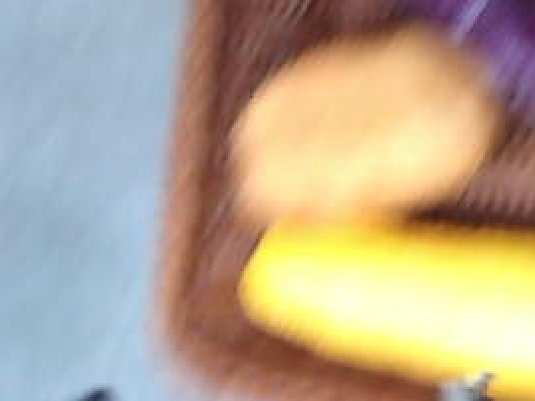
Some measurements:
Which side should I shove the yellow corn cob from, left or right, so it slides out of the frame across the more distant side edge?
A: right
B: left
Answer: A
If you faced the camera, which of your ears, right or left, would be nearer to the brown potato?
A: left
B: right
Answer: A
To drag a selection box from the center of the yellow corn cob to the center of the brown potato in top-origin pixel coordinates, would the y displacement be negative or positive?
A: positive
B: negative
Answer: B
